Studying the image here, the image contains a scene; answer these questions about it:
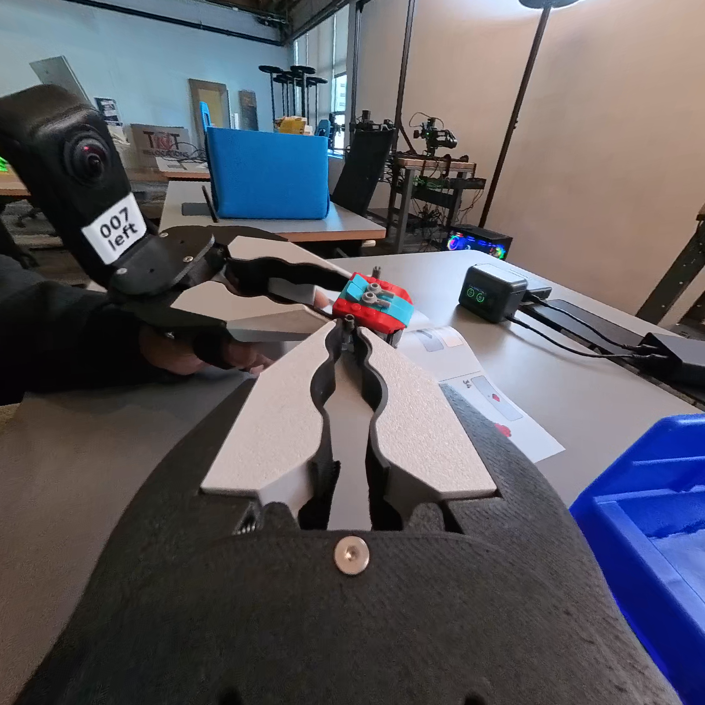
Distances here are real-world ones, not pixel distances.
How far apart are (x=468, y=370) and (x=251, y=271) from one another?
228mm

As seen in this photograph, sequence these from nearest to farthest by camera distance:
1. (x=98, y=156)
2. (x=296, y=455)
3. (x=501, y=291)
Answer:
(x=296, y=455) → (x=98, y=156) → (x=501, y=291)

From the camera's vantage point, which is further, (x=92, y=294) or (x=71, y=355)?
(x=92, y=294)

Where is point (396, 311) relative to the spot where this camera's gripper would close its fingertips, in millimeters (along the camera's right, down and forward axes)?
(24, -7, 1)

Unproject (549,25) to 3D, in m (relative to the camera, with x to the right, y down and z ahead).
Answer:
(1.486, -2.465, 2.227)

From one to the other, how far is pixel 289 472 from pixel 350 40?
6.180 meters

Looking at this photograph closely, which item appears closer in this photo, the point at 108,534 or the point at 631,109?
the point at 108,534

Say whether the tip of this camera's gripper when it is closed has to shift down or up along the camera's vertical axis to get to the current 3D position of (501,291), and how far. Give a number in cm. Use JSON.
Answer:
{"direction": "up", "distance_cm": 6.6}

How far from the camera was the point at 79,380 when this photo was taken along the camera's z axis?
27.1 centimetres

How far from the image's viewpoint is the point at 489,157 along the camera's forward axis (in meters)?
2.869

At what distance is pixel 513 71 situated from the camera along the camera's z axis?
8.264 feet

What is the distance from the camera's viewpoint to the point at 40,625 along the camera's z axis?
137 mm

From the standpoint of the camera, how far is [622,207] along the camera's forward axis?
206.5 centimetres

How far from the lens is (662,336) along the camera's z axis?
36.3cm

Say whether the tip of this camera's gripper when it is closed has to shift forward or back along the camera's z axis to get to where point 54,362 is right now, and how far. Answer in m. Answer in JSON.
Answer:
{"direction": "forward", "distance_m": 0.107}

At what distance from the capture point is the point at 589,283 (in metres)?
2.323

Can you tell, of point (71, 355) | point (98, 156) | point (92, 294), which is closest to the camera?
point (98, 156)

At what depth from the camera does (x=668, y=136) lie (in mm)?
1805

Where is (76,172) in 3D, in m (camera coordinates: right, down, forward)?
(-0.138, -0.090, 0.148)

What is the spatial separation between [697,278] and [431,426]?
8.879ft

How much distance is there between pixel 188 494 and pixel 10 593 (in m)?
0.179

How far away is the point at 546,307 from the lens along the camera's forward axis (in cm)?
47.2

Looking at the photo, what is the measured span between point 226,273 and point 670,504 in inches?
12.05

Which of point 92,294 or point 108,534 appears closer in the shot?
point 108,534

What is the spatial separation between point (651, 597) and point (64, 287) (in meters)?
0.453

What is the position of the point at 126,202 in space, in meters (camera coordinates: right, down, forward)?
(-0.139, -0.092, 0.181)

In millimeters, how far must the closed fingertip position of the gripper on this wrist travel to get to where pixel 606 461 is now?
243
